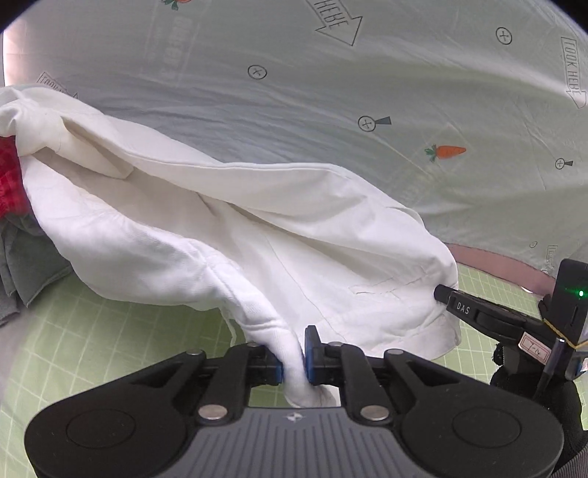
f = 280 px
The camera is separated from the spot at (103, 178) by 0.179 metres.
The distance between the lens and the spot at (422, 86) is 0.328 metres.
The picture puts the spot at (230, 411) at a depth of 0.060 metres.
As the crow flies, the spot at (383, 109) to the spot at (422, 86) is 0.078 metres.
The range from the camera to the spot at (103, 189) is 0.176 metres.
The estimated depth of the spot at (383, 109) from the camera is 0.376 metres.
